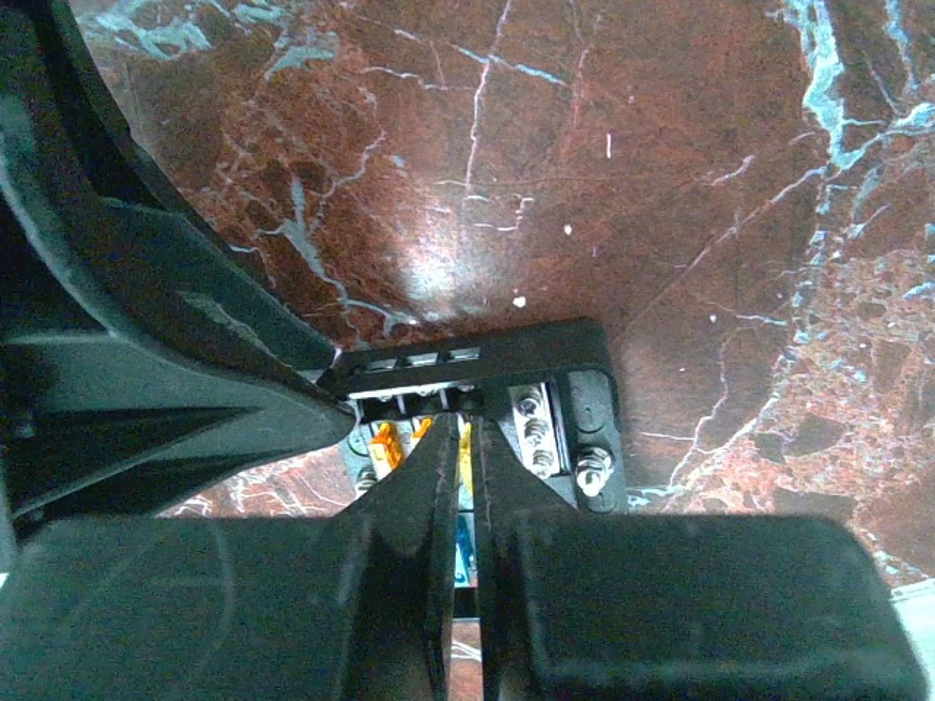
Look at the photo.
(1) Please find the distance between the yellow fuse @ (384, 449) and the gripper's fingertips. Report lengths in mm.
Solution: It measures 23mm.
